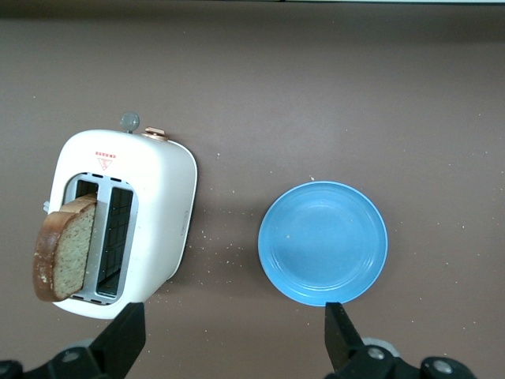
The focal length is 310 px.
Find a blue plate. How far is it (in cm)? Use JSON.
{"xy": [323, 238], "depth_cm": 49.0}
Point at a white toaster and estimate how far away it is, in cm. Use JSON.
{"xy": [140, 177], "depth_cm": 33.8}
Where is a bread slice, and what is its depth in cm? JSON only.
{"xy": [61, 248], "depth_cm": 29.7}
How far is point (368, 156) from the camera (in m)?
0.48
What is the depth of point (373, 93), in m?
0.47
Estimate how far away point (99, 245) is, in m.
0.35
